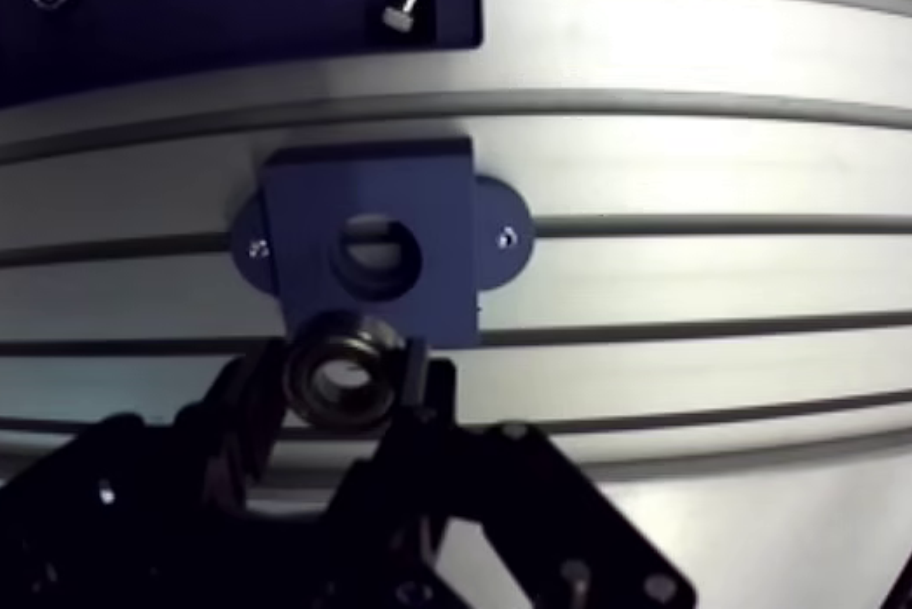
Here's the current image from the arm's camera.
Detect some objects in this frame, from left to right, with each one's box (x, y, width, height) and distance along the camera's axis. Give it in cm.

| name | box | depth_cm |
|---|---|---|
| blue square block | [262, 140, 216, 207] | 22.9 |
| metal nut | [282, 312, 121, 121] | 17.8 |

